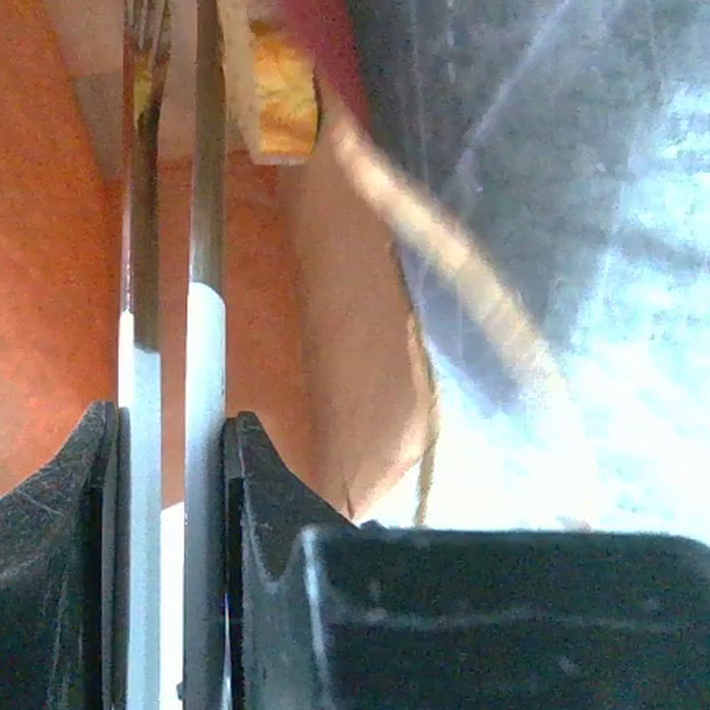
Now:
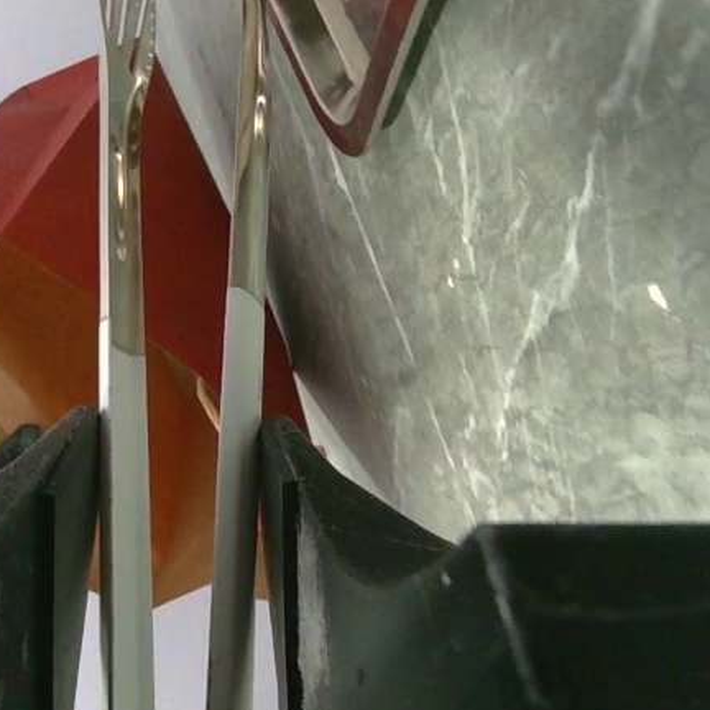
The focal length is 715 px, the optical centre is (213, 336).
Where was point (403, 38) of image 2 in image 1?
out of view
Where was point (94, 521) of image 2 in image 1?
on the gripper
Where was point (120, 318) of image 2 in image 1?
moved
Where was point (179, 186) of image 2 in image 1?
out of view
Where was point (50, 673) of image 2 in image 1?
on the gripper
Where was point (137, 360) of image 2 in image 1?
moved
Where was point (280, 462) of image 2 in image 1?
on the gripper
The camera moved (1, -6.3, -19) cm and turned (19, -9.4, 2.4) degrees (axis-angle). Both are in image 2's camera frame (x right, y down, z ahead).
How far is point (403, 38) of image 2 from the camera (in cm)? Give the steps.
Match in image 1: out of view, so can't triangulate
Depth ≈ 16.4 cm
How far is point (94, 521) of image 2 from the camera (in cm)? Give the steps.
Match in image 1: it moves with the camera, so can't triangulate
Depth ≈ 13.1 cm
